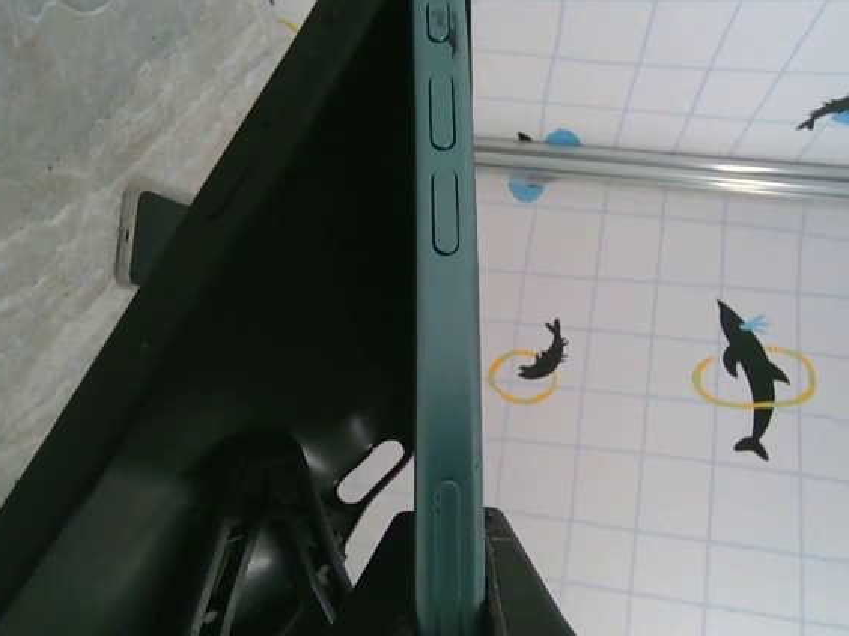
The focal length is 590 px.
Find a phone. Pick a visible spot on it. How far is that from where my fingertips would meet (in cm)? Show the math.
Where the fingertips would meet: pixel (447, 541), depth ≈ 9.6 cm
Phone: pixel (151, 215), depth ≈ 42.7 cm
Forward = object depth − fingertip depth = 42.7 − 9.6 = 33.1 cm
Right of the fingertips ≈ -21.1 cm
Down from the fingertips ≈ -12.2 cm
Distance = √(forward² + right² + down²) = √(33.1² + (-21.1)² + (-12.2)²) = 41.1 cm
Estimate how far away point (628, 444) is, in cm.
68.0
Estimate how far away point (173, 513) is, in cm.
10.3
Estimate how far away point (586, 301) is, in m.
0.73
